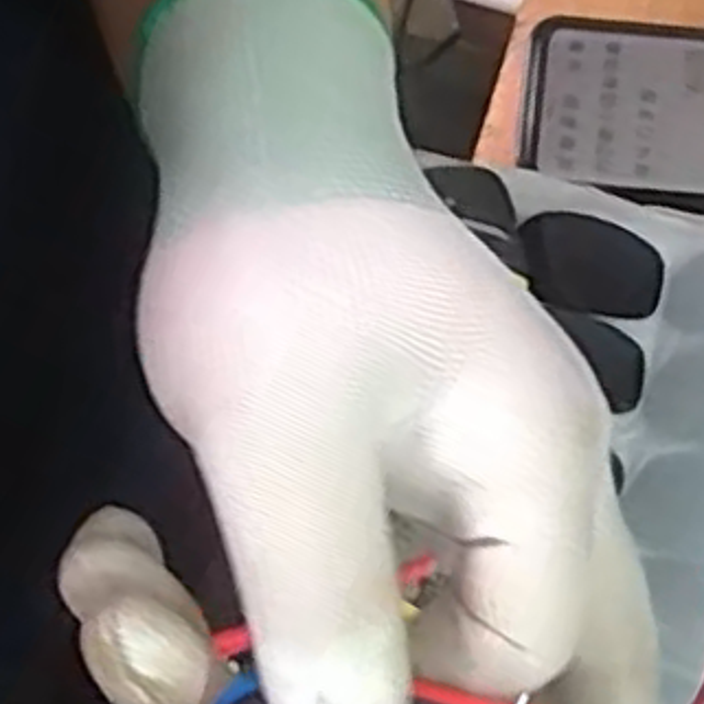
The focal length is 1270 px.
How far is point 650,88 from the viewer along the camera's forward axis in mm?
535

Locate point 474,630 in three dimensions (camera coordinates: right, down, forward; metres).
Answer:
(0.021, 0.048, 0.216)

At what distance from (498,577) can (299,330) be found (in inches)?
2.15

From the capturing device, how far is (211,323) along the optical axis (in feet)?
0.68

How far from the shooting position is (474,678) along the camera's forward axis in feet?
0.70

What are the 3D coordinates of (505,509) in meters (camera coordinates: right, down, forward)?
(0.026, 0.027, 0.212)

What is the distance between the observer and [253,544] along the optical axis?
20.1 cm

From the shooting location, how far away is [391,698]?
204 mm

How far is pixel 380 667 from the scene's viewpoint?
0.659ft

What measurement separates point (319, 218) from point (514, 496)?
5.7 cm

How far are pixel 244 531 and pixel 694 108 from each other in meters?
0.39

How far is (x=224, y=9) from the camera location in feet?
0.83

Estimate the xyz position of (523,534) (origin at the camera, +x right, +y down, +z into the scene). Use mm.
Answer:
(29, 31, 212)

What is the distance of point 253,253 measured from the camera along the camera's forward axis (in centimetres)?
21.2

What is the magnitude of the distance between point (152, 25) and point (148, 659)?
12.6cm

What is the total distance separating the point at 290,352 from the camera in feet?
0.66
